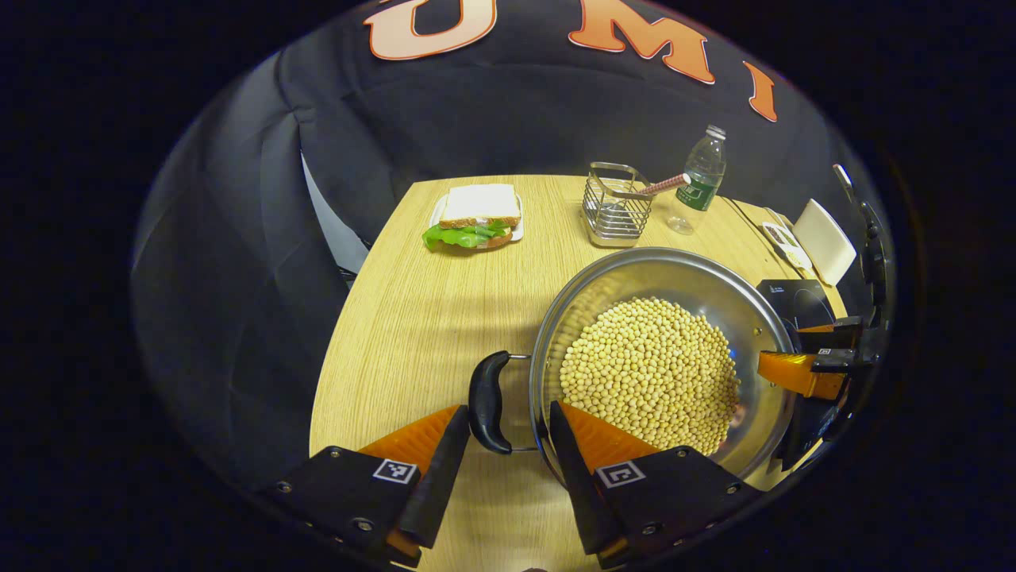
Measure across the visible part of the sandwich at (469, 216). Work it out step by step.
True span ≈ 10.1 cm
Endpoints: (440, 217), (521, 215)
Span in pixels = √((521 − 440)² + (217 − 215)²) = 81 px
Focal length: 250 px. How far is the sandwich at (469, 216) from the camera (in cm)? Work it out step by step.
Depth = focal length × true span ÷ span in pixels = 250 × 10.1 ÷ 81 = 31.2 cm
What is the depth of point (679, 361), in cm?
20.1
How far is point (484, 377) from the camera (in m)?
0.153
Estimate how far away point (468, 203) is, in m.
0.320
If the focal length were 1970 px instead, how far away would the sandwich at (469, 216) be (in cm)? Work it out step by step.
Depth = focal length × true span ÷ span in pixels = 1970 × 10.1 ÷ 81 = 245.6 cm
